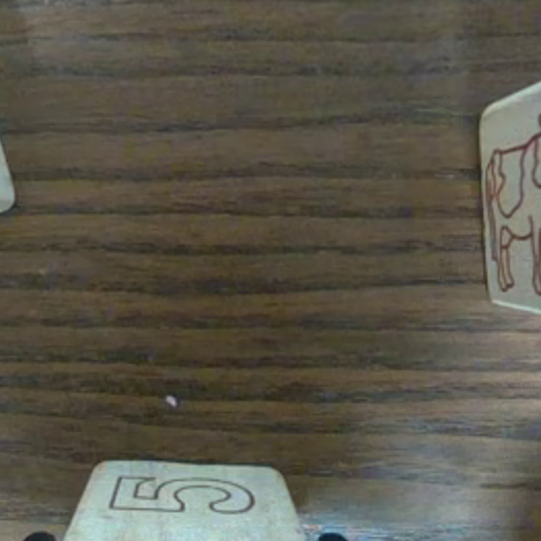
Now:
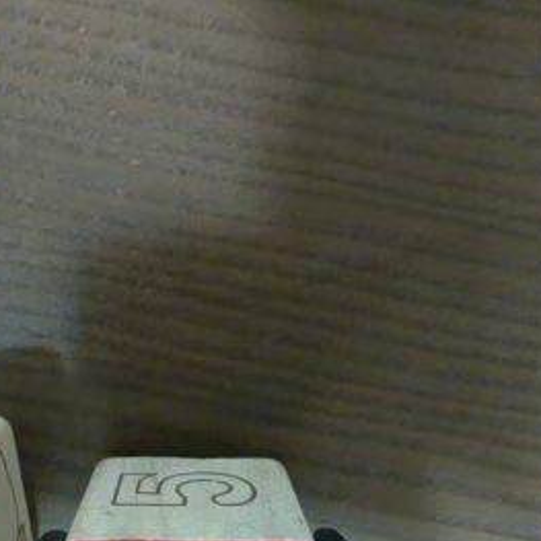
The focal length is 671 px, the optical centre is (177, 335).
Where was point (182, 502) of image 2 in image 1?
moved
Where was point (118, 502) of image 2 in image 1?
moved
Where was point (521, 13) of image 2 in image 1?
out of view
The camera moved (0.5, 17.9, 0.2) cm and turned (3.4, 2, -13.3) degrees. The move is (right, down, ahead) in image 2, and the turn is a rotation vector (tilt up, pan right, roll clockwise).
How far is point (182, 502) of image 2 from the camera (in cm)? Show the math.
Same point in image 1: it moved, so can't triangulate
Depth by eye ~ 8.7 cm
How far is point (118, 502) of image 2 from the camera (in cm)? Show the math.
Same point in image 1: it moved, so can't triangulate
Depth by eye ~ 8.7 cm
